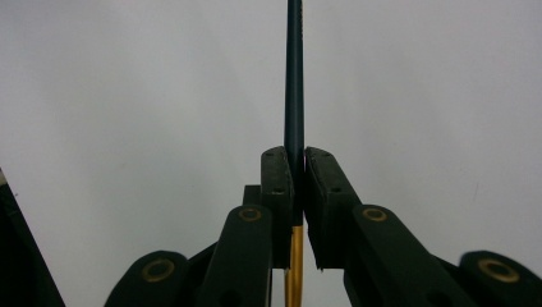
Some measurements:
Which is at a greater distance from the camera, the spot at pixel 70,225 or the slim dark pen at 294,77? spot at pixel 70,225
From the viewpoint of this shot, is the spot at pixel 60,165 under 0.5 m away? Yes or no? Yes.
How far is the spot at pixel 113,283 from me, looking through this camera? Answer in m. 0.191
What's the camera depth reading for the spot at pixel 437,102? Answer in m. 0.237
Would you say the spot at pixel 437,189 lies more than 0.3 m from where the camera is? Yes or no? No.
